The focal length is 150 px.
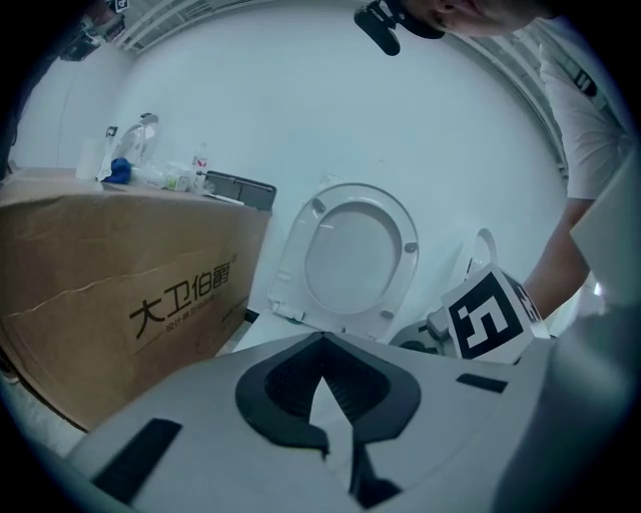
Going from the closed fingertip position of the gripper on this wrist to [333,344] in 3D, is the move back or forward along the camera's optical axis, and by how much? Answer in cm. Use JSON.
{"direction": "back", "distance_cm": 1.9}

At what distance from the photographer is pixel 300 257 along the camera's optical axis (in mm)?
379

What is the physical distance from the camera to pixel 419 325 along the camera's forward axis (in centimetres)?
15.9

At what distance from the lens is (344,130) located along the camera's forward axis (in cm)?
56.7

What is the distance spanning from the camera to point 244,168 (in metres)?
0.617

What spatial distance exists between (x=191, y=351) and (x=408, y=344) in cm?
57.9

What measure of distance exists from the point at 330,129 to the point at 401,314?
3.260ft

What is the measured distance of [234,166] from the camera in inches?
24.22

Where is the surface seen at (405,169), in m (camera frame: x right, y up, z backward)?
(0.395, 0.409, -0.592)

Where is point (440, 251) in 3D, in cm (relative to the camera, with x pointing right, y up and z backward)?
(62.1, 2.9, -66.3)

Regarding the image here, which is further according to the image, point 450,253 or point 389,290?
point 450,253

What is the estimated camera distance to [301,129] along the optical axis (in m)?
0.572

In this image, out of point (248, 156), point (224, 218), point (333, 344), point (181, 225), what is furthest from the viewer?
point (248, 156)

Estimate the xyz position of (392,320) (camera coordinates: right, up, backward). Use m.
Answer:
(0.204, -0.178, -0.388)

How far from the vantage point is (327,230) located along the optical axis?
1.258ft

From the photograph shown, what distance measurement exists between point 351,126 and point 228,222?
667mm

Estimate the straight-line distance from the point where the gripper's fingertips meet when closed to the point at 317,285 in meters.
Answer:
0.288

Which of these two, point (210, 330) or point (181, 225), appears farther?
point (210, 330)

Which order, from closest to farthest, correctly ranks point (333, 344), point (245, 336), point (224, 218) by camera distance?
point (333, 344) → point (245, 336) → point (224, 218)

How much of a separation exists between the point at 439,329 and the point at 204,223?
0.443 meters

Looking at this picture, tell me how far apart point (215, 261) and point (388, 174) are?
2.472 ft

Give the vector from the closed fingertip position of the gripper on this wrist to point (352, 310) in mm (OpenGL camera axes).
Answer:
(80, -91, -288)

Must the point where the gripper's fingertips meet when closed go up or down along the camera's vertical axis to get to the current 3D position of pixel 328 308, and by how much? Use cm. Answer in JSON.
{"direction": "down", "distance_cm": 8.2}

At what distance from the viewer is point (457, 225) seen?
2.062 feet

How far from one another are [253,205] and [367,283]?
1.528 ft

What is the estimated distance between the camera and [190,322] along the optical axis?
1.078 feet
